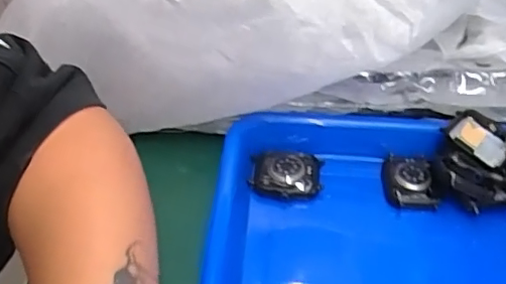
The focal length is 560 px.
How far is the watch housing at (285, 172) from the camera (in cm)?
37.7
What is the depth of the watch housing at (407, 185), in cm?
37.5
